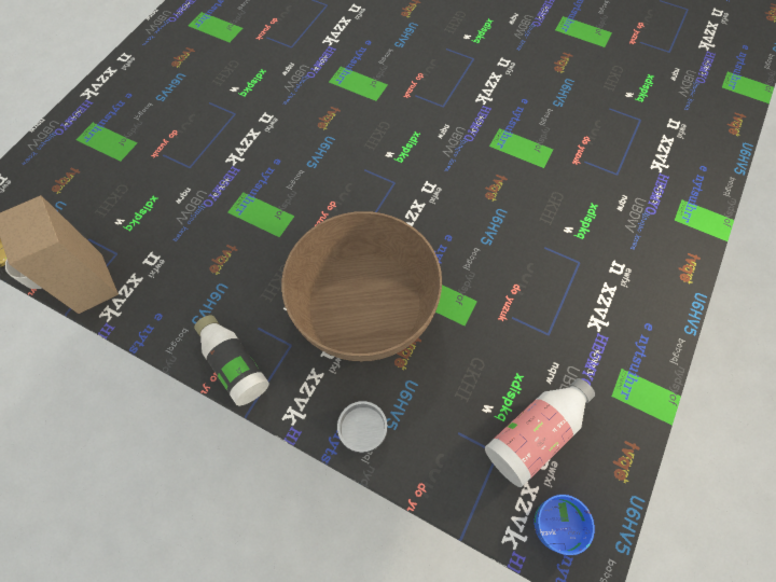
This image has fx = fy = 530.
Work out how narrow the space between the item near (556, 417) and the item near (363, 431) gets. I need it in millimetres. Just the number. 123
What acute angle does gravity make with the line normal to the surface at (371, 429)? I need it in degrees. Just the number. 0
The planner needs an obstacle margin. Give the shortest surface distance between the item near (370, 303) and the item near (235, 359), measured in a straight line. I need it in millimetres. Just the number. 74
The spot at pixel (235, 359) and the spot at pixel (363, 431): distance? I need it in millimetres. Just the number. 190
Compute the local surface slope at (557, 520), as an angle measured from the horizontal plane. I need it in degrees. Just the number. 0
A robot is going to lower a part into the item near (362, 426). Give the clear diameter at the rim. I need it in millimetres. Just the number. 57
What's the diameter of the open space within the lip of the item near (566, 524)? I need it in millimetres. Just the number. 61
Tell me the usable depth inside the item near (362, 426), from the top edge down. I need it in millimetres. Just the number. 17
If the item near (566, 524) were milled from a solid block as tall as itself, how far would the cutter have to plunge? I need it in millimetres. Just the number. 28
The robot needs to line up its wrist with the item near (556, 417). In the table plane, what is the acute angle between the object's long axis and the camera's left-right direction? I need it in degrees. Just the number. 40
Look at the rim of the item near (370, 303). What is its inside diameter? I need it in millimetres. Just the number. 203
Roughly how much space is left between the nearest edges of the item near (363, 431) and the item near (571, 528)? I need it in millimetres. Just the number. 202
